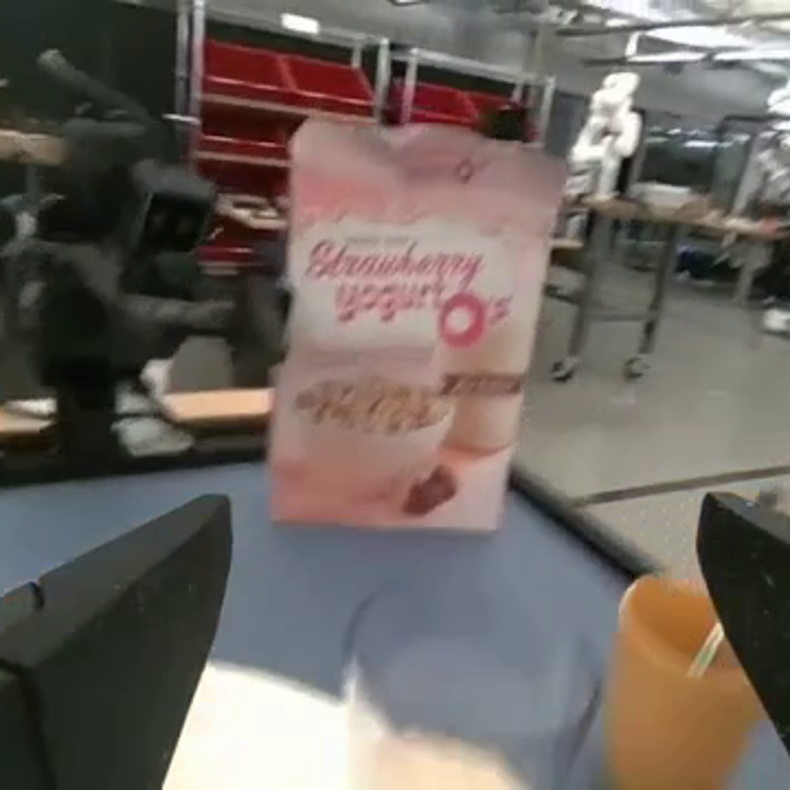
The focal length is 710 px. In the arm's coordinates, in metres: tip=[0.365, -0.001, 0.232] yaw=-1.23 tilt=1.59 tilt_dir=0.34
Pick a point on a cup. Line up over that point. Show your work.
Cup: pixel (681, 720)
Spot straight below the gripper: below the picture
Gap right in the picture ≈ 0.140 m
Gap up in the picture ≈ 0.161 m
Picture right, in the arm's axes = (cos(yaw), sin(yaw)) = (cos(-1.23), sin(-1.23)) = (0.334, -0.942)
Picture up, in the arm's axes = (-sin(yaw), cos(yaw)) = (0.942, 0.334)
Move = gap right * picture right + gap up * picture up = 0.140 * (0.334, -0.942) + 0.161 * (0.942, 0.334) = (0.198, -0.078) m
Goal = tip + move = (0.365, -0.001) + (0.198, -0.078) = (0.563, -0.079) m
Distance to move = sqrt(0.198^2 + (-0.078)^2) = 0.213 m
Lined up to begin with (within 0.02 m)? 0.213 >= 0.02, so no
